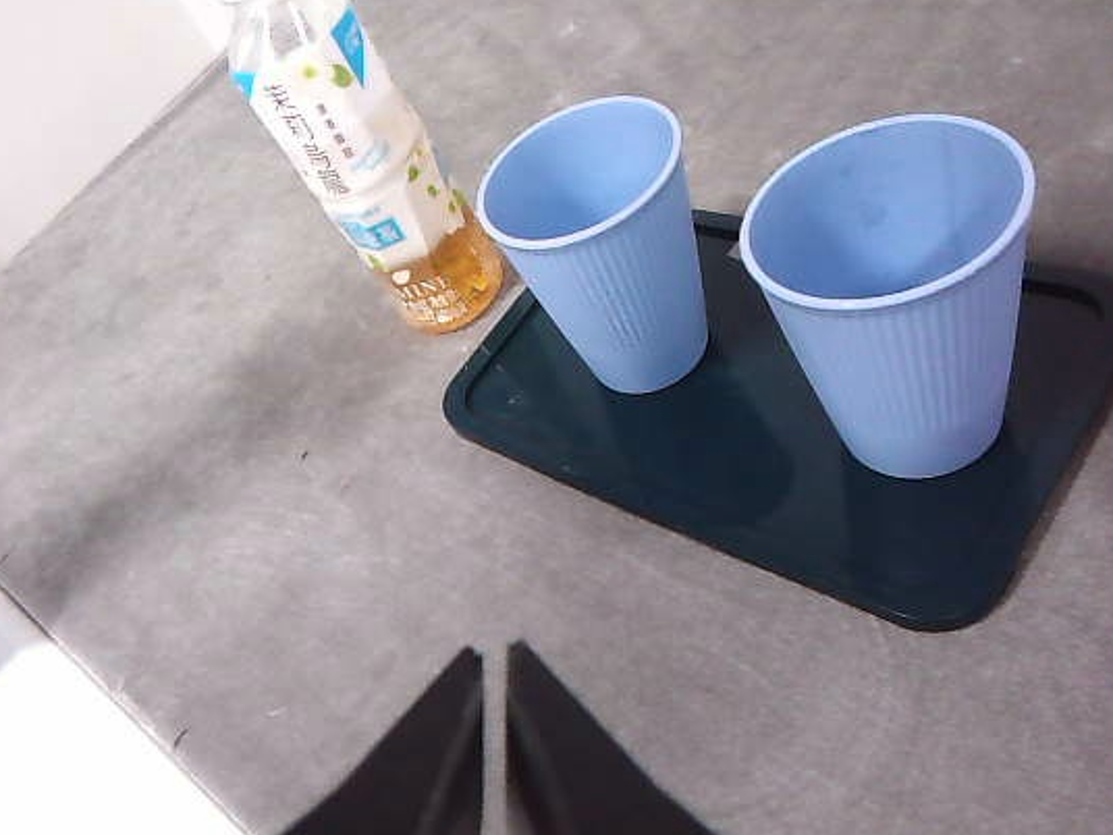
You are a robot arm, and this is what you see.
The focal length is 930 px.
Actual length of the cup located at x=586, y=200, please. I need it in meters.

~0.120 m

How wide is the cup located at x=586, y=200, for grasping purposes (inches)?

~2.9 in

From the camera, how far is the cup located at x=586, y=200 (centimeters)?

~40.8 cm

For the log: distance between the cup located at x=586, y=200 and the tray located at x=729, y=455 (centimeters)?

~12.7 cm

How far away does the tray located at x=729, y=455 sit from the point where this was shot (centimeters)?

~38.7 cm

